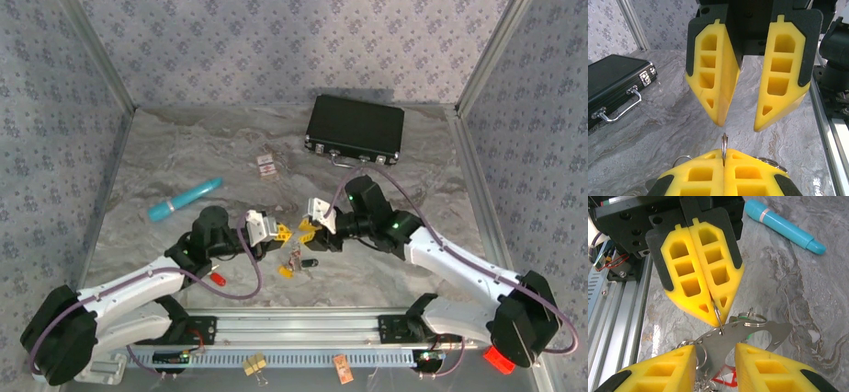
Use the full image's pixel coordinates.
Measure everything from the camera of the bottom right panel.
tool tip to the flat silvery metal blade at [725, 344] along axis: 0.019 m
